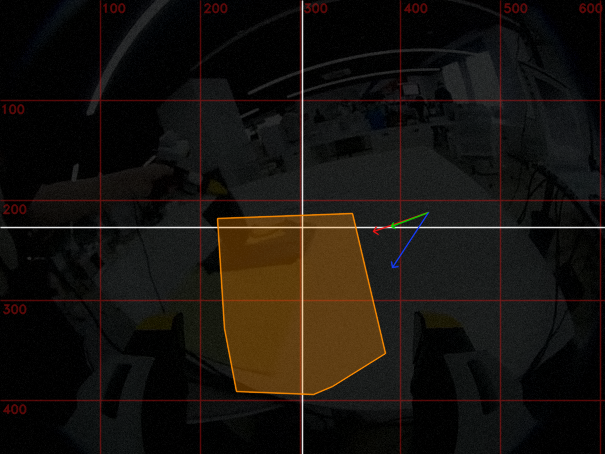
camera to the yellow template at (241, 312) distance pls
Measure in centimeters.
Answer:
about 34.7 cm
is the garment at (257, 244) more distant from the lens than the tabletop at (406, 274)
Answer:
yes
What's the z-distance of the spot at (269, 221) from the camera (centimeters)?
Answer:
about 67.1 cm
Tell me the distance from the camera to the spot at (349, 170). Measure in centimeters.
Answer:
about 90.1 cm
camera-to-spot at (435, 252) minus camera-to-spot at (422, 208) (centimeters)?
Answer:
about -13.5 cm
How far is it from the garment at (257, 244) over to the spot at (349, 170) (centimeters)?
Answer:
about 59.1 cm
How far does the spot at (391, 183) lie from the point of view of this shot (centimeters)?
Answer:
about 63.2 cm
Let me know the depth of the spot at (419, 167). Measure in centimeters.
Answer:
about 67.7 cm
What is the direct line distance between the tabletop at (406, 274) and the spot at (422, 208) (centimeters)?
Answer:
about 23.6 cm
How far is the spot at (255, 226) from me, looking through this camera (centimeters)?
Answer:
about 66.0 cm
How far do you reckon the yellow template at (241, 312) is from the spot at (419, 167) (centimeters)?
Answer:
about 79.0 cm
